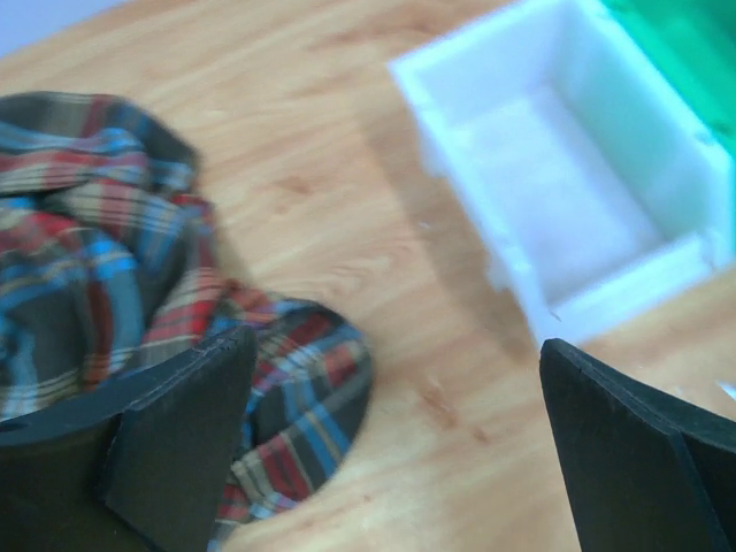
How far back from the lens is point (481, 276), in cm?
31.5 cm

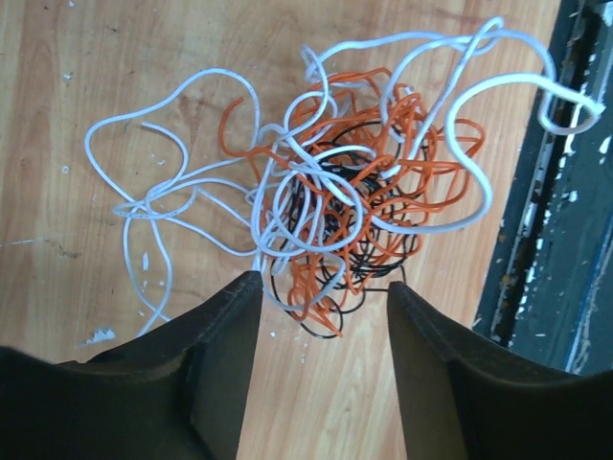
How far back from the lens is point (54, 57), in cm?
17.9 cm

